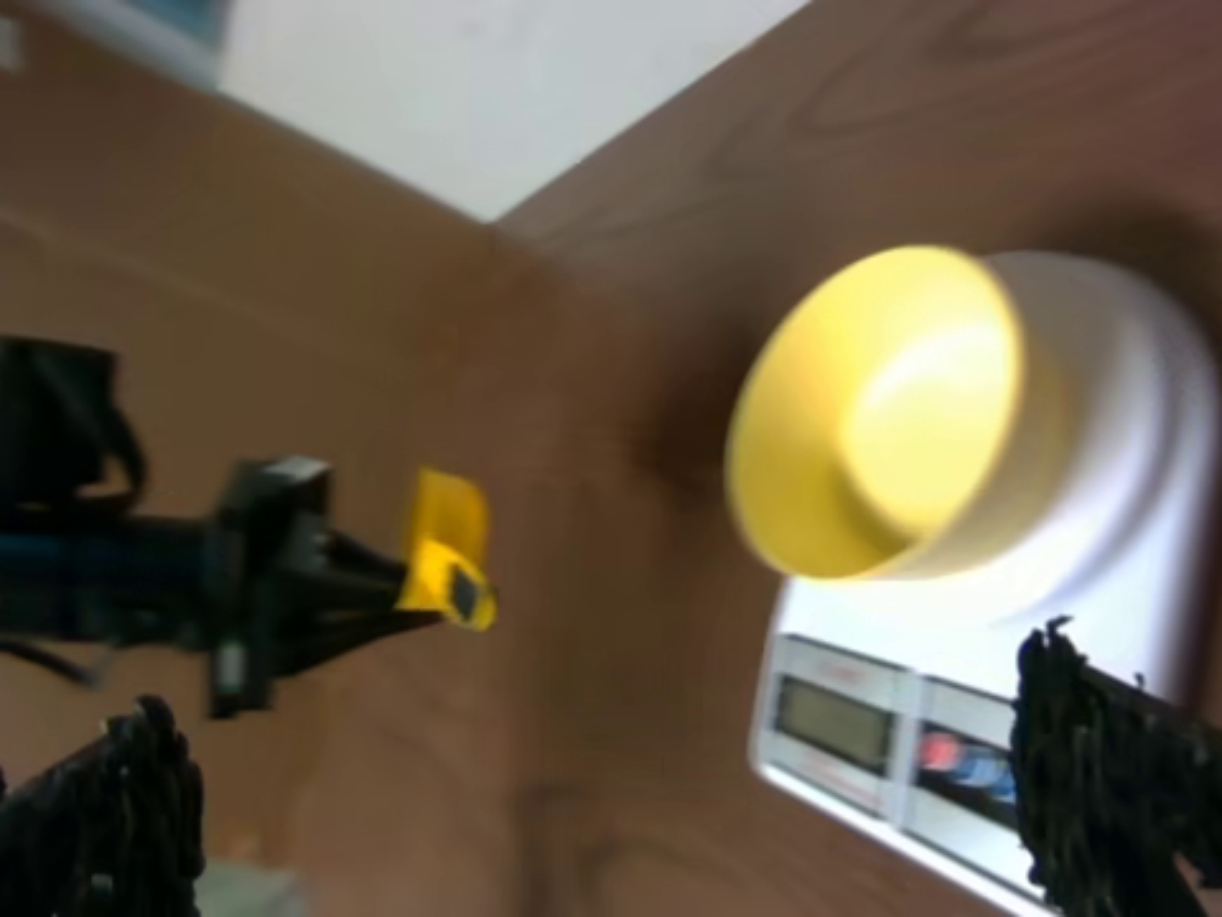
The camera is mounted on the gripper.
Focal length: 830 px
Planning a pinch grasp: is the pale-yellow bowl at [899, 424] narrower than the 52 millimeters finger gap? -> No
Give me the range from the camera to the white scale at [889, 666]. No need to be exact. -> 308 millimeters
